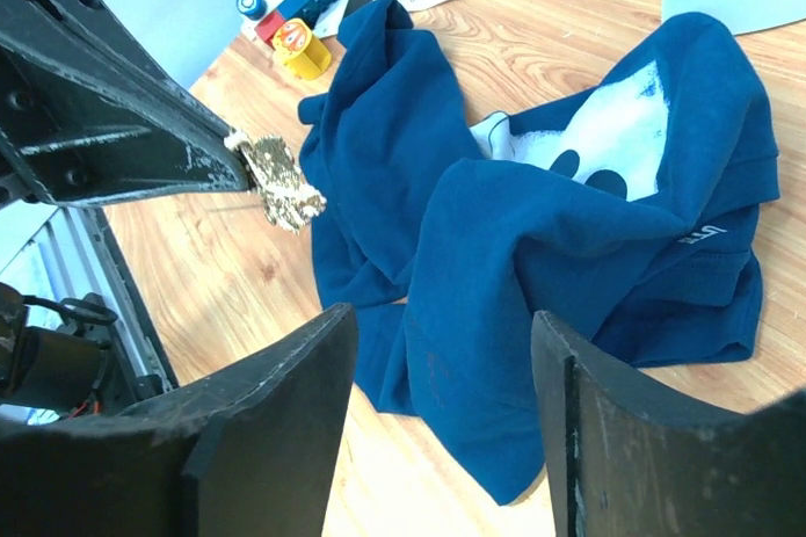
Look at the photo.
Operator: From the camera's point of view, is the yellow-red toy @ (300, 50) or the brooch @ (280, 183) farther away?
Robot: It's the yellow-red toy.
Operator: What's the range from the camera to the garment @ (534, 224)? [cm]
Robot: About 17.8 centimeters.
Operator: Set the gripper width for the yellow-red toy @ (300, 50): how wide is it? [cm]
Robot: 4.2 centimeters, roughly.
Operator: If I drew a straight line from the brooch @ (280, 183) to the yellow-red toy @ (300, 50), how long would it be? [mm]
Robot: ~363 millimeters
